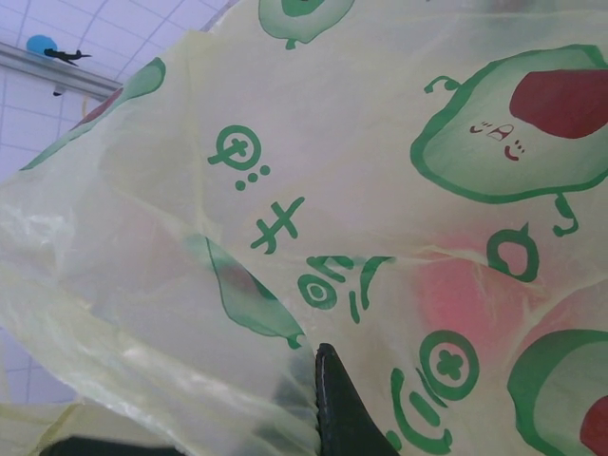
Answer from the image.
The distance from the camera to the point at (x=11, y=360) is 61.7 cm.
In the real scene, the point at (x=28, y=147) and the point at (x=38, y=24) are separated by 20.9 cm, point to point.
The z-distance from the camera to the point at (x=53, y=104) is 68.7 cm.
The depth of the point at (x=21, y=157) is 65.1 cm.
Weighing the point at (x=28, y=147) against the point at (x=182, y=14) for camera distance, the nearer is the point at (x=182, y=14).
